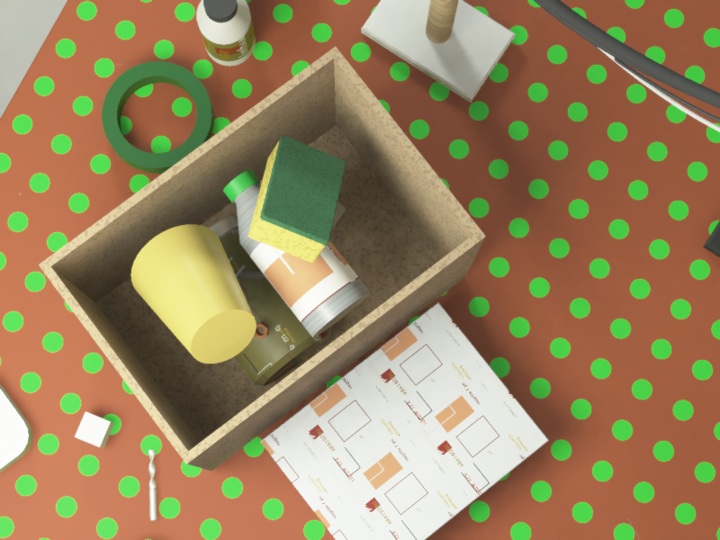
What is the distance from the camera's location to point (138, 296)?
1416mm

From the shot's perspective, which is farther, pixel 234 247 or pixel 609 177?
pixel 609 177

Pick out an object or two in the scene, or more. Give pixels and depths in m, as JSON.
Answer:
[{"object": "bottle", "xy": [294, 275], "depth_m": 1.244}, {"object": "sponge", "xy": [297, 199], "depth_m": 1.218}]

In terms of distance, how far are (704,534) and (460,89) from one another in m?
0.477

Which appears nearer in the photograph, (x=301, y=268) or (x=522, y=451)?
(x=301, y=268)

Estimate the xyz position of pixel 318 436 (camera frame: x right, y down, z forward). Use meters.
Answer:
(-0.037, 0.149, 1.338)

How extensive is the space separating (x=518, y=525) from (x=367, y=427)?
176mm

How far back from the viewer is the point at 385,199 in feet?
4.699

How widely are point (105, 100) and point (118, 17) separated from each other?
9.3 cm

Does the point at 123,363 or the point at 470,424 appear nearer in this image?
the point at 123,363

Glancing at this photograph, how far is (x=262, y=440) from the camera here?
1338 millimetres

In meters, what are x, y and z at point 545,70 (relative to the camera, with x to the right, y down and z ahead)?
(0.181, -0.194, 1.457)

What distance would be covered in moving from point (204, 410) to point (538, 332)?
0.323 m

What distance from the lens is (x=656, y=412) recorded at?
1.405 m

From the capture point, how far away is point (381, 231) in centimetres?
142.7

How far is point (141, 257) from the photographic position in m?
1.236

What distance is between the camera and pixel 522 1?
1467 mm

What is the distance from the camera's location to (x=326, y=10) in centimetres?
146.4
